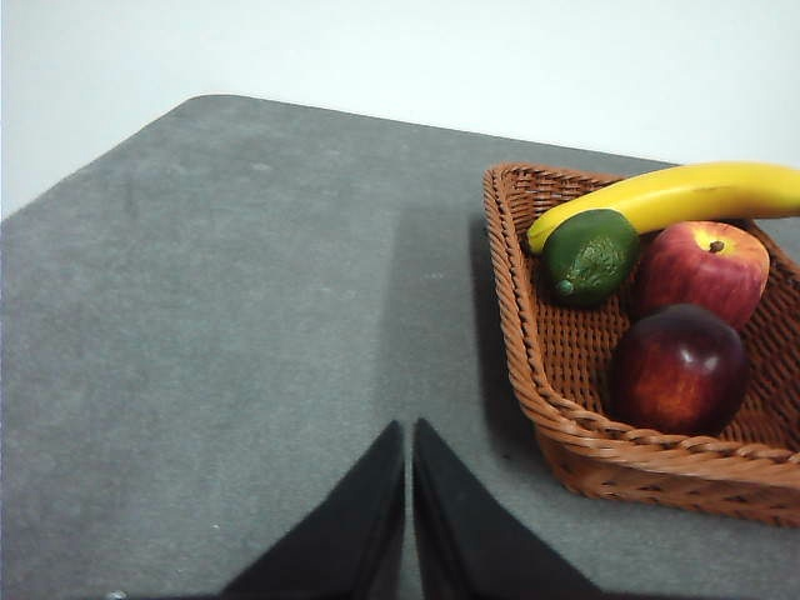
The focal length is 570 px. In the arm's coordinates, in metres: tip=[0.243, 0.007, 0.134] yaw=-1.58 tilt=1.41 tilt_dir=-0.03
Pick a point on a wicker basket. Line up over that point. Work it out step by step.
Wicker basket: at (519, 338)
Spot straight below the gripper: below the image
Gap right in the image ≈ 0.055 m
Gap up in the image ≈ 0.118 m
Image right, in the arm's axes = (cos(yaw), sin(yaw)) = (cos(-1.58), sin(-1.58)) = (-0.009, -1.000)
Image up, in the arm's axes = (-sin(yaw), cos(yaw)) = (1.000, -0.009)
Move = gap right × image right + gap up × image up = 0.055 × (-0.009, -1.000) + 0.118 × (1.000, -0.009) = (0.118, -0.056) m
New position = tip + move = (0.243, 0.007) + (0.118, -0.056) = (0.361, -0.049) m
Distance to move = √(0.118² + (-0.056)²) = 0.131 m
Lined up to begin with (within 0.02 m)? 0.131 ≥ 0.02, so no
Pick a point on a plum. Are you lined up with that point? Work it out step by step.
Plum: at (679, 370)
Spot straight below the gripper: below the image
Gap right in the image ≈ 0.128 m
Gap up in the image ≈ 0.114 m
Image right, in the arm's axes = (cos(yaw), sin(yaw)) = (cos(-1.58), sin(-1.58)) = (-0.009, -1.000)
Image up, in the arm's axes = (-sin(yaw), cos(yaw)) = (1.000, -0.009)
Move = gap right × image right + gap up × image up = 0.128 × (-0.009, -1.000) + 0.114 × (1.000, -0.009) = (0.113, -0.129) m
New position = tip + move = (0.243, 0.007) + (0.113, -0.129) = (0.356, -0.122) m
Distance to move = √(0.113² + (-0.129)²) = 0.171 m
Lined up (within 0.02 m)? 0.171 ≥ 0.02, so no
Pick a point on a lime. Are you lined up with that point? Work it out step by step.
Lime: at (590, 254)
Spot straight below the gripper: below the image
Gap right in the image ≈ 0.117 m
Gap up in the image ≈ 0.222 m
Image right, in the arm's axes = (cos(yaw), sin(yaw)) = (cos(-1.58), sin(-1.58)) = (-0.009, -1.000)
Image up, in the arm's axes = (-sin(yaw), cos(yaw)) = (1.000, -0.009)
Move = gap right × image right + gap up × image up = 0.117 × (-0.009, -1.000) + 0.222 × (1.000, -0.009) = (0.221, -0.119) m
New position = tip + move = (0.243, 0.007) + (0.221, -0.119) = (0.464, -0.112) m
Distance to move = √(0.221² + (-0.119)²) = 0.251 m
Lined up (within 0.02 m)? 0.251 ≥ 0.02, so no
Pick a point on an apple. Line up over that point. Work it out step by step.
Apple: at (704, 269)
Spot straight below the gripper: below the image
Gap right in the image ≈ 0.169 m
Gap up in the image ≈ 0.192 m
Image right, in the arm's axes = (cos(yaw), sin(yaw)) = (cos(-1.58), sin(-1.58)) = (-0.009, -1.000)
Image up, in the arm's axes = (-sin(yaw), cos(yaw)) = (1.000, -0.009)
Move = gap right × image right + gap up × image up = 0.169 × (-0.009, -1.000) + 0.192 × (1.000, -0.009) = (0.190, -0.171) m
New position = tip + move = (0.243, 0.007) + (0.190, -0.171) = (0.433, -0.164) m
Distance to move = √(0.190² + (-0.171)²) = 0.256 m
Lined up to begin with (within 0.02 m)? 0.256 ≥ 0.02, so no
